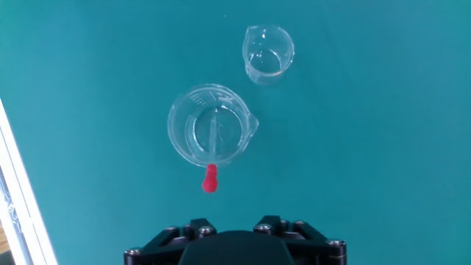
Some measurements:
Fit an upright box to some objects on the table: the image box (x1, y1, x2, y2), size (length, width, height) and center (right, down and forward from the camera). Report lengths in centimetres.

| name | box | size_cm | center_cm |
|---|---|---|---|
| small glass beaker | [243, 25, 294, 85] | [8.1, 6.0, 6.9] | [4.1, -10.4, 42.4] |

